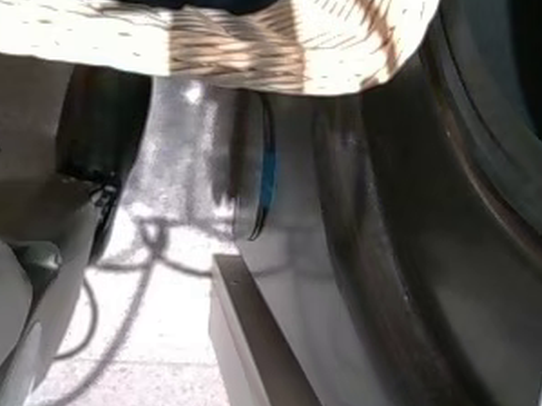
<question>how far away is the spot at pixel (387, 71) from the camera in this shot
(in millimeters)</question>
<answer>about 245 mm</answer>
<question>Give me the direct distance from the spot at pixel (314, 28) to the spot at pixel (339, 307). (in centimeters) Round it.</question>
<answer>about 11 cm</answer>
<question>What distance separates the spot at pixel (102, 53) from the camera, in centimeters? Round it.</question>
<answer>about 22 cm</answer>
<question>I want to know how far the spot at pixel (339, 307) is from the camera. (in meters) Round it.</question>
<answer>about 0.29 m</answer>
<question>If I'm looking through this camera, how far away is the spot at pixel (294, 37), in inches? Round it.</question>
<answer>about 10 in</answer>
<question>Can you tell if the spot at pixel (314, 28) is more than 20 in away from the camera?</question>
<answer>nope</answer>
